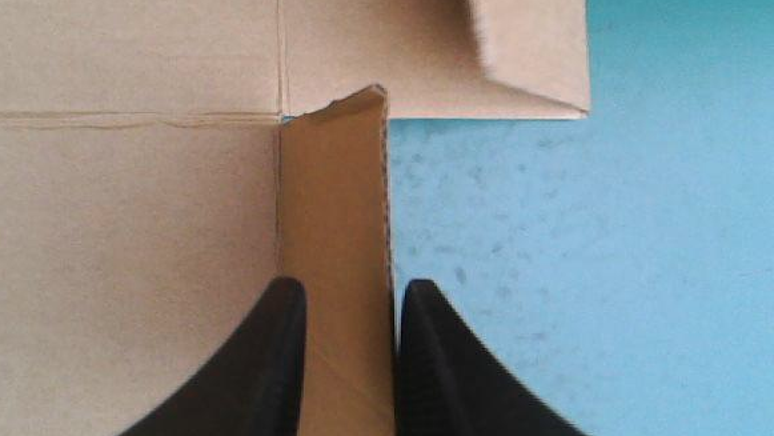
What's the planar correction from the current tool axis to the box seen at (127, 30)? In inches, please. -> Go 2.5 in left and 1.6 in up.
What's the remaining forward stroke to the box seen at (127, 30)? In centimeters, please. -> Looks like 8.1 cm.
